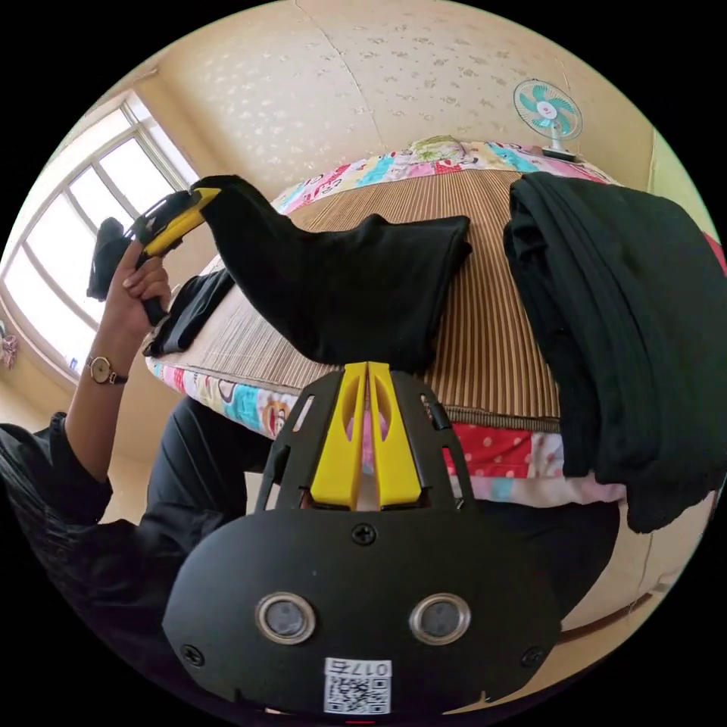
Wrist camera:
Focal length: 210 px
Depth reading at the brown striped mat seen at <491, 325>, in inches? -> Relative to the camera, the brown striped mat seen at <491, 325> sits at a depth of 9.9 inches.
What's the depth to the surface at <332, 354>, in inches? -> The surface at <332, 354> appears at a camera distance of 12.2 inches.
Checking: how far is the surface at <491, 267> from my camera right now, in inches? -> From where the picture was taken, the surface at <491, 267> is about 11.6 inches away.
